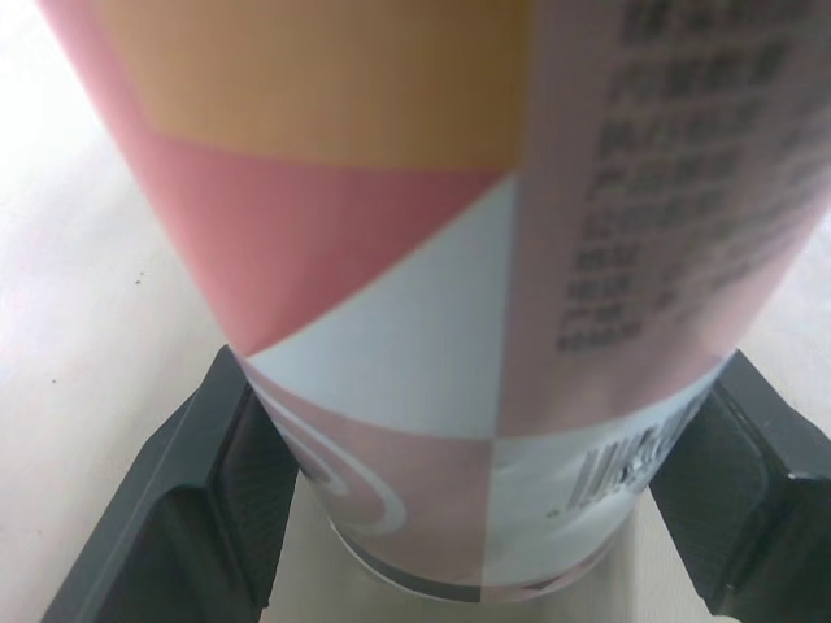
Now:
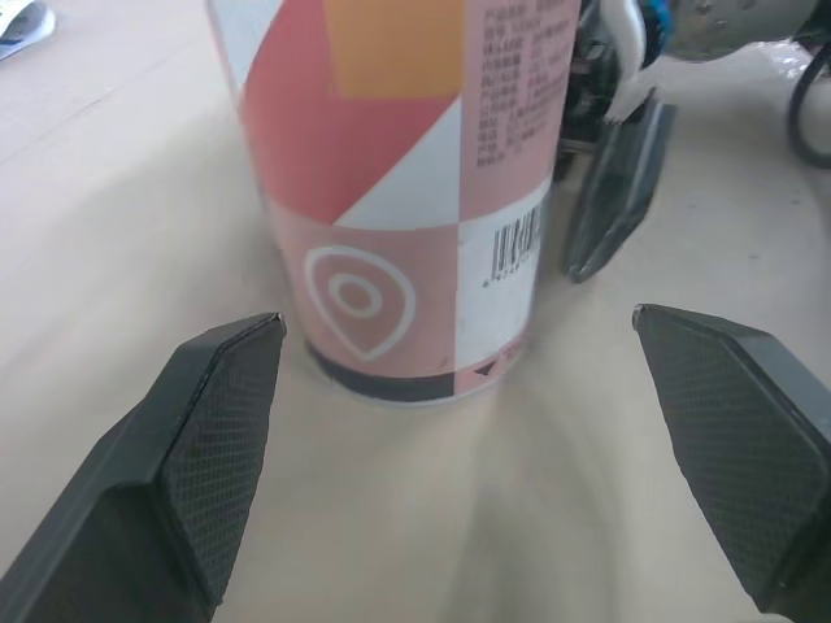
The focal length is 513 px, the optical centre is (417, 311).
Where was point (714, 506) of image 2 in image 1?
on the gripper
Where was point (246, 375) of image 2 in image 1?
on the gripper
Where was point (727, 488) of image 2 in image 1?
on the gripper
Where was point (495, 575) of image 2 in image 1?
out of view
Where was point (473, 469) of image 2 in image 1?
out of view
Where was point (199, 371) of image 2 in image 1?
on the gripper
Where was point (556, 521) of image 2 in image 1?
out of view
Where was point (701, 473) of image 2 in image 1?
on the gripper
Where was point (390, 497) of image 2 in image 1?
out of view
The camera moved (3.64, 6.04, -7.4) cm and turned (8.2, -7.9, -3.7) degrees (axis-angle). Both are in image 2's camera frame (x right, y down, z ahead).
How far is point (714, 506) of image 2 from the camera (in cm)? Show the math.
Same point in image 1: it moves with the camera, so can't triangulate
Depth ≈ 7.6 cm
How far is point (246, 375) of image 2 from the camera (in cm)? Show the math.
Same point in image 1: it moves with the camera, so can't triangulate
Depth ≈ 8.1 cm
